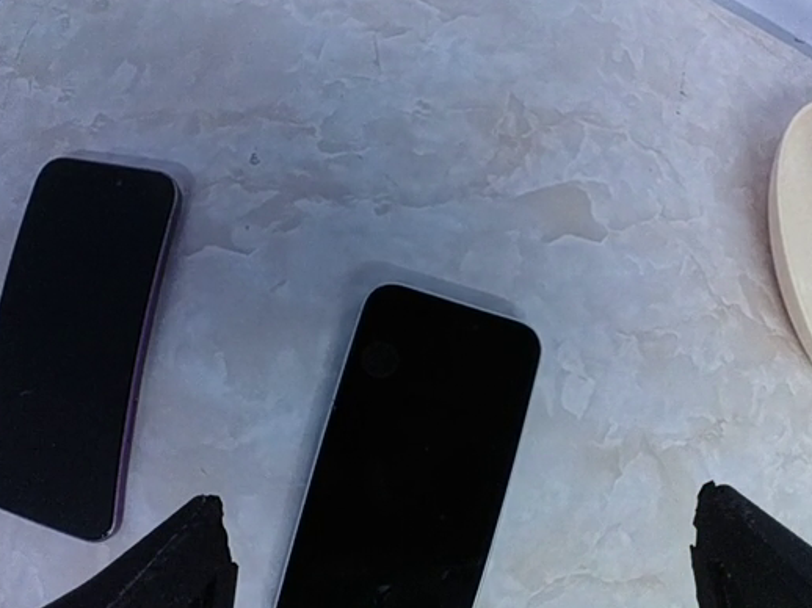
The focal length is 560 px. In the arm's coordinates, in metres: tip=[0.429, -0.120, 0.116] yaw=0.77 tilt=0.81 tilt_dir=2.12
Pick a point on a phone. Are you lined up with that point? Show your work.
Phone: at (414, 450)
Going straight down, the gripper lands at: (400, 486)
Offset right in the image: about 0.005 m
Offset up in the image: about 0.014 m
Image right, in the arm's axes = (cos(yaw), sin(yaw)) = (cos(0.77), sin(0.77)) = (0.718, 0.696)
Image up, in the arm's axes = (-sin(yaw), cos(yaw)) = (-0.696, 0.718)
Move = offset right * image right + offset up * image up = 0.005 * (0.718, 0.696) + 0.014 * (-0.696, 0.718) = (-0.006, 0.014) m
New position = tip + move = (0.429, -0.120) + (-0.006, 0.014) = (0.423, -0.106) m
Length of the move = sqrt((-0.006)^2 + 0.014^2) = 0.015 m
Lined up (within 0.02 m)? 0.015 < 0.02, so yes
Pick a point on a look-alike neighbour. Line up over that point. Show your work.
Look-alike neighbour: at (69, 339)
Going straight down, the gripper lands at: (400, 486)
Offset right in the image: about -0.129 m
Offset up in the image: about 0.047 m
Image right, in the arm's axes = (cos(yaw), sin(yaw)) = (cos(0.77), sin(0.77)) = (0.718, 0.696)
Image up, in the arm's axes = (-sin(yaw), cos(yaw)) = (-0.696, 0.718)
Move = offset right * image right + offset up * image up = -0.129 * (0.718, 0.696) + 0.047 * (-0.696, 0.718) = (-0.125, -0.056) m
New position = tip + move = (0.429, -0.120) + (-0.125, -0.056) = (0.304, -0.176) m
Length of the move = sqrt((-0.125)^2 + (-0.056)^2) = 0.137 m
Lined up to begin with (within 0.02 m)? 0.137 >= 0.02, so no
